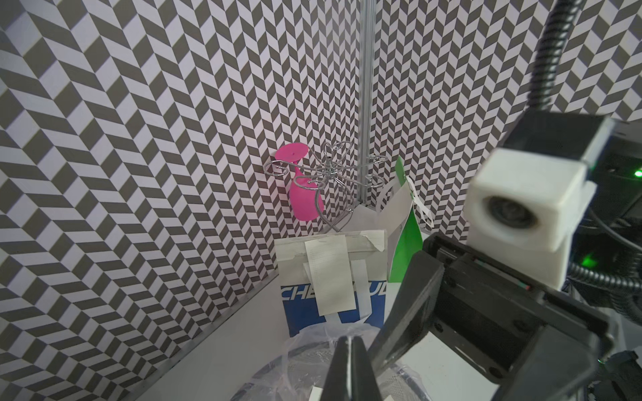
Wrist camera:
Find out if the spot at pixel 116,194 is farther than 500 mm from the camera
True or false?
false
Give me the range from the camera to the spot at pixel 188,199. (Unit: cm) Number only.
43.1
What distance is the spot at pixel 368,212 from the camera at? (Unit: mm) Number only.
870
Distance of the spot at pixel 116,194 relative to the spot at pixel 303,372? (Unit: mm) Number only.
373
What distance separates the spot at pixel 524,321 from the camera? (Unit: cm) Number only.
11.8
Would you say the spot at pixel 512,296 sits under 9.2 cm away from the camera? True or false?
false
